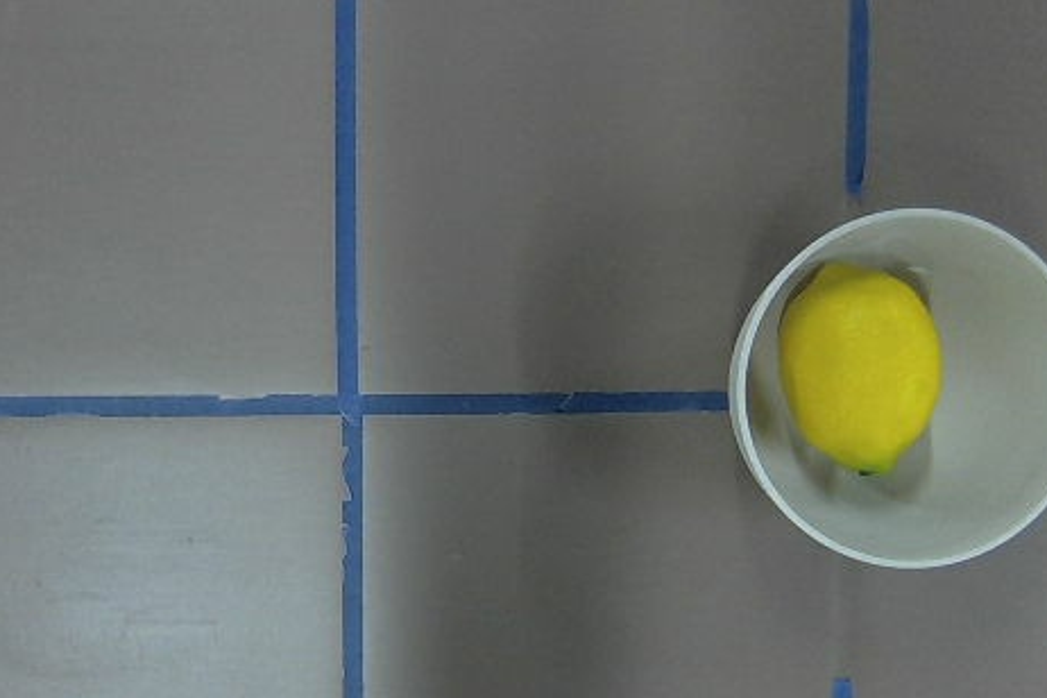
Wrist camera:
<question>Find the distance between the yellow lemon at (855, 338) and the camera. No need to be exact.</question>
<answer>About 18 inches.</answer>
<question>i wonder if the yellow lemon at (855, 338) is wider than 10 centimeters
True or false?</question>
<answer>False.</answer>
